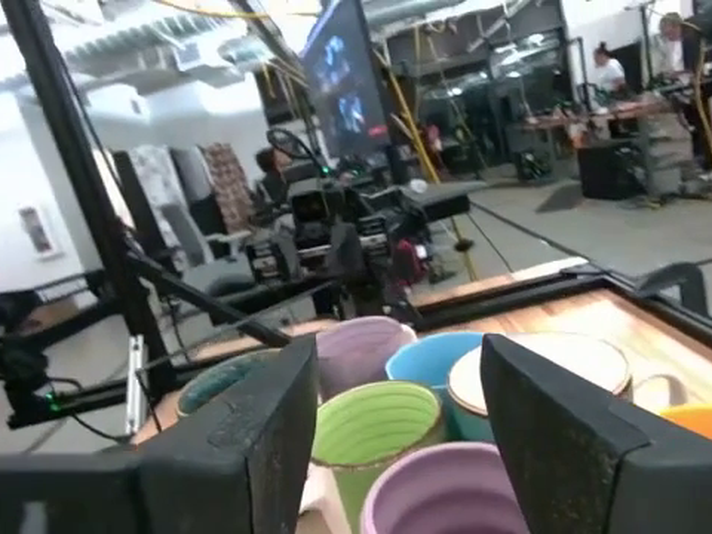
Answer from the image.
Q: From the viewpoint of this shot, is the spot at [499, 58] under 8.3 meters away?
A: Yes
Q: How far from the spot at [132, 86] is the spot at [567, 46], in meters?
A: 4.41
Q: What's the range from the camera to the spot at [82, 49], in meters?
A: 4.58
